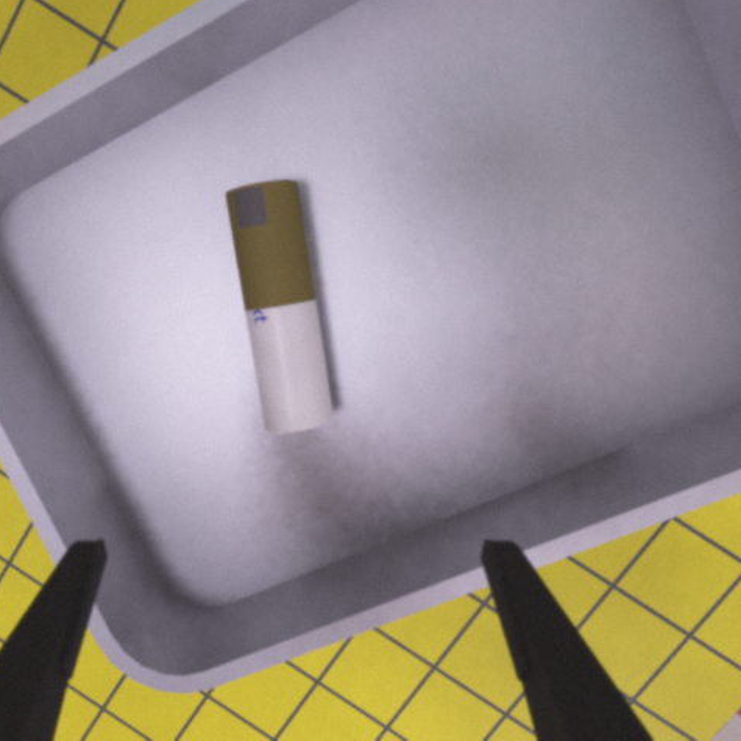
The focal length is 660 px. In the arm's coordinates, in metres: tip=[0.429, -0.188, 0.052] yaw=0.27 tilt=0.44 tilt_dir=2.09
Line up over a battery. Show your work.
Battery: at (280, 304)
Going straight down, the gripper lands at: (326, 420)
Gap right in the picture ~ -0.011 m
Gap up in the picture ~ 0.037 m
Picture right, in the arm's axes = (cos(yaw), sin(yaw)) = (cos(0.27), sin(0.27)) = (0.964, 0.267)
Picture up, in the arm's axes = (-sin(yaw), cos(yaw)) = (-0.267, 0.964)
Move = gap right * picture right + gap up * picture up = -0.011 * (0.964, 0.267) + 0.037 * (-0.267, 0.964) = (-0.020, 0.033) m
New position = tip + move = (0.429, -0.188) + (-0.020, 0.033) = (0.409, -0.155) m
Distance to move = sqrt((-0.020)**2 + 0.033**2) = 0.039 m
Already lined up (within 0.02 m)? 0.039 >= 0.02, so no
